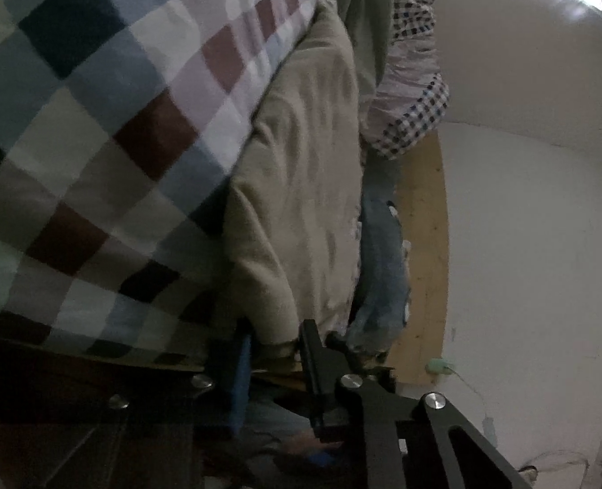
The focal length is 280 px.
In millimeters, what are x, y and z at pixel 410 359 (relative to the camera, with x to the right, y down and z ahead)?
(449, 451, 981)

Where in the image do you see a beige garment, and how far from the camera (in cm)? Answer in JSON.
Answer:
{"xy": [307, 180], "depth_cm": 17.5}

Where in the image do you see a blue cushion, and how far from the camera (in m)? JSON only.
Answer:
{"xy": [383, 260], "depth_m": 0.811}

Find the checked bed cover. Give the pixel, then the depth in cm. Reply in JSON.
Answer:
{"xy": [78, 126], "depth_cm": 5.0}

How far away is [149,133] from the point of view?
0.229 feet

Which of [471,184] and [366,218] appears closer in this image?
[366,218]

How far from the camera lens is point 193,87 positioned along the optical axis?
75 mm

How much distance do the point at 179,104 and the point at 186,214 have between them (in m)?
0.04

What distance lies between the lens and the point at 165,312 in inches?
4.62

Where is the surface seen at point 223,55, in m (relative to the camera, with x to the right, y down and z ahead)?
(-0.026, -0.070, 0.082)

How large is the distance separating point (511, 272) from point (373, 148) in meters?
0.93

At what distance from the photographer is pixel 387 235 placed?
34.45 inches

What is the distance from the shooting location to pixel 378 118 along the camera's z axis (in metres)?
0.82

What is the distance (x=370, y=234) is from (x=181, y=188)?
816 mm

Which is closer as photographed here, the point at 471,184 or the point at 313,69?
the point at 313,69

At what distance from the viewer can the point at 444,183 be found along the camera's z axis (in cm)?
127.3

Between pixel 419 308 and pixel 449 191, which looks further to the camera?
pixel 449 191

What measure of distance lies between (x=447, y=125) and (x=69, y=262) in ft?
6.33

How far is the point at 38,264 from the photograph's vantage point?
5.5 centimetres

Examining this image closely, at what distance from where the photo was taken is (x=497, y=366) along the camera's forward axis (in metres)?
0.93
